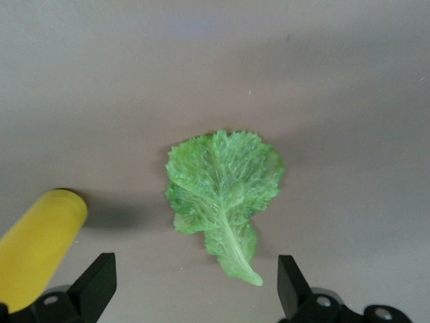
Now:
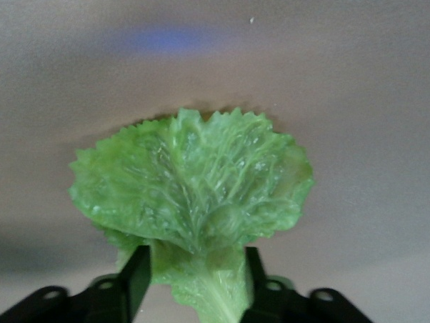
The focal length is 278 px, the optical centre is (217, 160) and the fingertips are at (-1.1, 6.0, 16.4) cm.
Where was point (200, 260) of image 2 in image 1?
[223, 213]
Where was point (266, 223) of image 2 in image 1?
[259, 192]
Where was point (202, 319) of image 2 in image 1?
[223, 260]
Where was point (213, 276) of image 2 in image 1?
[230, 225]
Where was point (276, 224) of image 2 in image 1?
[265, 193]
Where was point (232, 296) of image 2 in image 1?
[241, 246]
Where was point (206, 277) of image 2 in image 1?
[226, 227]
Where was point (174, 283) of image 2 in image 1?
[207, 232]
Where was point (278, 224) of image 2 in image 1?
[266, 193]
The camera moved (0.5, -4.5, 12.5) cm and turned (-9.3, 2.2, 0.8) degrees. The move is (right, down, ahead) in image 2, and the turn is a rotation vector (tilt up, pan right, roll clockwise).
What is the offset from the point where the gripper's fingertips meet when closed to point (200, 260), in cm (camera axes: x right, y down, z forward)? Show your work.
Same point in image 1: (223, 213)
Lens distortion: small
Without the rotation = (223, 213) rotated by (9.3, -2.2, -0.8) degrees = (213, 167)
Shift in y = 167 - 260 = -93 px
Pixels from centre = 167 - 160 = 7 px
Depth = (focal length * move down - pixels from centre * move ahead) / shift = (278 * (-4.5) - 7 * 12.5) / (-93) = (-1251 - 87.5) / (-93) = -1338.5 / (-93) = 14.4 cm
Right of the camera = (x - centre x) * depth / focal length = (200 - 217) * 14.4 / 278 = -0.9 cm
Down from the camera = (y - centre y) * depth / focal length = (260 - 160) * 14.4 / 278 = 5.2 cm
From the fingertips = (right, down, depth) - fingertips = (-0.9, 5.2, 14.4) - (-1.1, 6.0, 16.4) = (0.2, -0.8, -2.0) cm
Between the fingers? yes
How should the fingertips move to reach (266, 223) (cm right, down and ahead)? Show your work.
Same point in image 1: (259, 192)
Lens distortion: small
Without the rotation = (259, 192) rotated by (9.3, -2.2, -0.8) degrees = (248, 146)
Shift in y = 146 - 223 = -77 px
Pixels from centre = 146 - 160 = -14 px
Depth = (focal length * move down - pixels from centre * move ahead) / shift = (278 * (-4.5) - (-14) * 12.5) / (-77) = (-1251 - (-175)) / (-77) = -1076 / (-77) = 14.0 cm
Right of the camera = (x - centre x) * depth / focal length = (266 - 217) * 14.0 / 278 = 2.5 cm
Down from the camera = (y - centre y) * depth / focal length = (223 - 160) * 14.0 / 278 = 3.2 cm
From the fingertips = (right, down, depth) - fingertips = (2.5, 3.2, 14.0) - (-1.1, 6.0, 16.4) = (3.6, -2.8, -2.4) cm
Between the fingers? no
